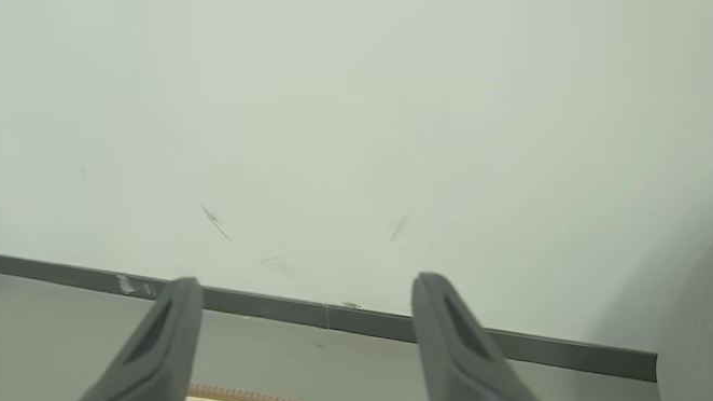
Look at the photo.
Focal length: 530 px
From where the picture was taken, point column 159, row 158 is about 68.2 cm away.
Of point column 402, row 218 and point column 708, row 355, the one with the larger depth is point column 402, row 218.
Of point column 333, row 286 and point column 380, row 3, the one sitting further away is point column 333, row 286.
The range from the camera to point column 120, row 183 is 72.0 cm.
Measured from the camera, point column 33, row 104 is 67.9 cm away.
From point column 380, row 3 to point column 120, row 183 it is 43.0 cm.
